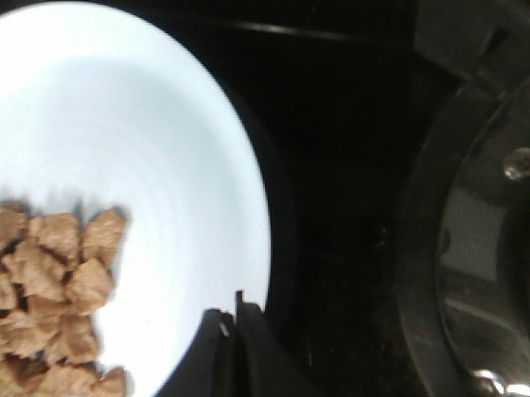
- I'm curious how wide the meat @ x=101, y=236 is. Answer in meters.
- Approx. 0.015 meters
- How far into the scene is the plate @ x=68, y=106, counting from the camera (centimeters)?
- Approx. 20.2 centimeters
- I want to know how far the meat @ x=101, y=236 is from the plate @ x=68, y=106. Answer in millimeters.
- Approx. 60 millimeters
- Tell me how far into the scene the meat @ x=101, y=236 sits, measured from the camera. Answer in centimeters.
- Approx. 18.9 centimeters
